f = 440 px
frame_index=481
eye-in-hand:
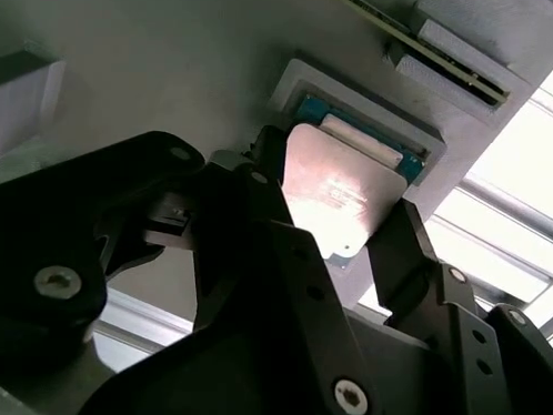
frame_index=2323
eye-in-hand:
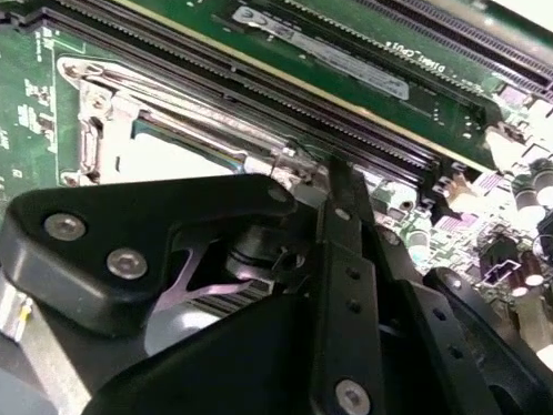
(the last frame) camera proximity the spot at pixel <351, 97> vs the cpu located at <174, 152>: the spot at pixel <351, 97>
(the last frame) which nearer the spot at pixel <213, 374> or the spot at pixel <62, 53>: the spot at pixel <213, 374>
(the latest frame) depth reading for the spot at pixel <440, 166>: 134mm
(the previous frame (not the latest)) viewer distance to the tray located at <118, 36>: 147mm
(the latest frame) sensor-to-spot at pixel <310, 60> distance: 108mm
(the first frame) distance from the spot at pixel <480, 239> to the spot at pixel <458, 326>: 100mm
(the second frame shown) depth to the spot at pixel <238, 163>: 157mm
